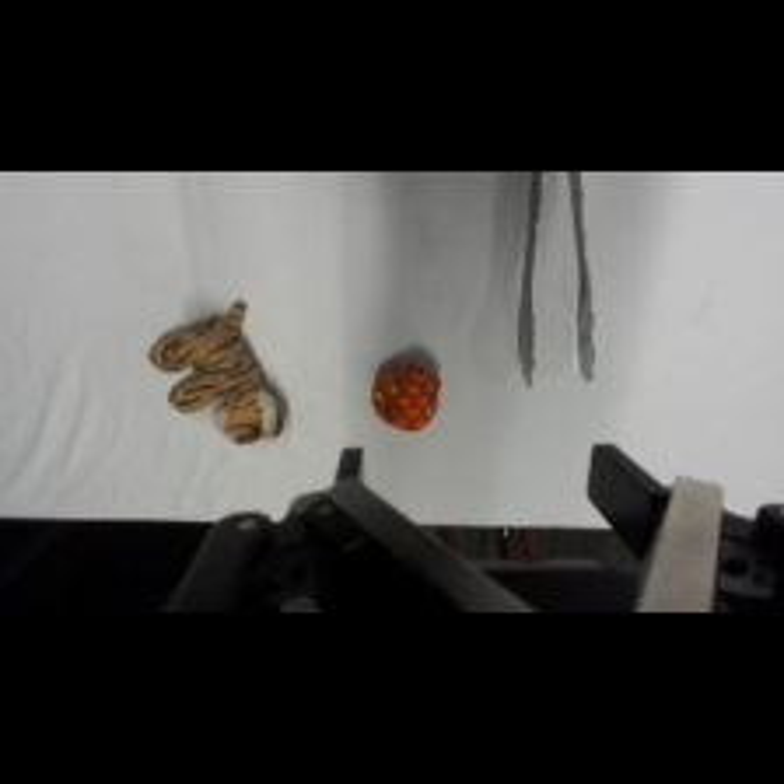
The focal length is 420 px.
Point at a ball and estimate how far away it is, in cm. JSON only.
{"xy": [404, 393], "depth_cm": 38.9}
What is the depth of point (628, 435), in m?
0.453
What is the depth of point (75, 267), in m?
0.397
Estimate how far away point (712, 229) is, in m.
0.372
